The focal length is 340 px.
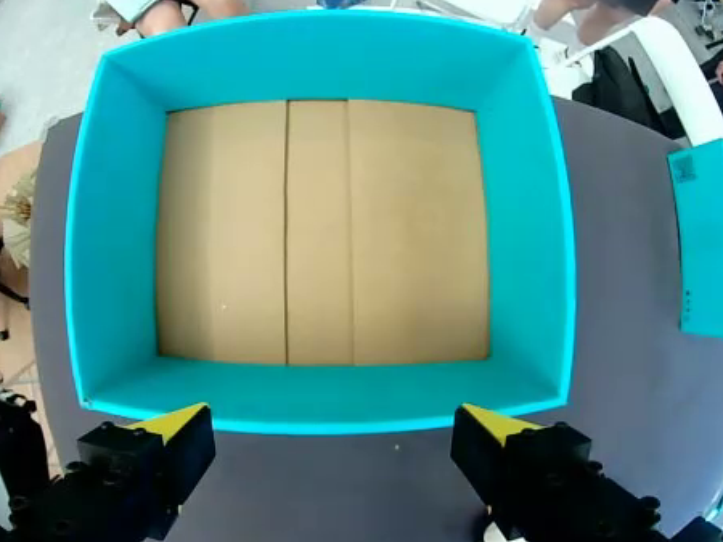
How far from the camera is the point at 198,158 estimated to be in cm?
32.2

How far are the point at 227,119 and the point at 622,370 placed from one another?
607mm

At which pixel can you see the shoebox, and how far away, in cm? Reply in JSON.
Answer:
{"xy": [322, 234], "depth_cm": 33.1}

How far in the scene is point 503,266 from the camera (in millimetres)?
317

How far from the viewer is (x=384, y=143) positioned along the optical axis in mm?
339

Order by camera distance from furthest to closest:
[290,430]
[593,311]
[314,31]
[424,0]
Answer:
[424,0] → [593,311] → [314,31] → [290,430]

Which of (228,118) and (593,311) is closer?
(228,118)

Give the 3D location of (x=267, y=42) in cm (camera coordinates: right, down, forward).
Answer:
(-7.3, -19.0, 22.8)

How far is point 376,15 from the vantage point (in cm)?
20.4

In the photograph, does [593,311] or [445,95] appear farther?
[593,311]

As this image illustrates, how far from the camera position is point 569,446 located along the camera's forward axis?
0.06 meters

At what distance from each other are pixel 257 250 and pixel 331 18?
22.5 cm

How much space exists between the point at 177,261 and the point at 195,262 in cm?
2.1

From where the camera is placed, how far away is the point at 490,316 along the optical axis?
13.56 inches

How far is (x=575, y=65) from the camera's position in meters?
0.86

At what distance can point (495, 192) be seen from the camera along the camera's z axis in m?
0.33

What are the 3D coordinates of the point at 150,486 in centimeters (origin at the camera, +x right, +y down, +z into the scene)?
(-4.8, 5.0, 5.6)

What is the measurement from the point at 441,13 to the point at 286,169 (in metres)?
1.29
